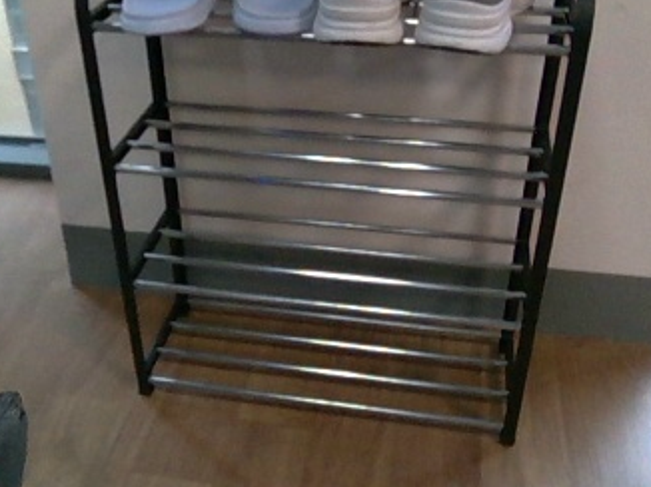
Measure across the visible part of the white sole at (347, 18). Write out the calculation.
True span ≈ 8.3 cm
Edge pixels: (316, 18), (400, 18)
Apparent span = 400 − 316 = 84 px
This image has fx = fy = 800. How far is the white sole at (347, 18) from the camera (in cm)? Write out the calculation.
Depth = focal length × true span / apparent span = 800 × 8.3 / 84 = 79.0 cm
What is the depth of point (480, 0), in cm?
74.6
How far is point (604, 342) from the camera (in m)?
1.19
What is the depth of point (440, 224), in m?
1.13
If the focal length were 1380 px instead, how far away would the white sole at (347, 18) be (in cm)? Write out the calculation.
Depth = focal length × true span / apparent span = 1380 × 8.3 / 84 = 136.4 cm
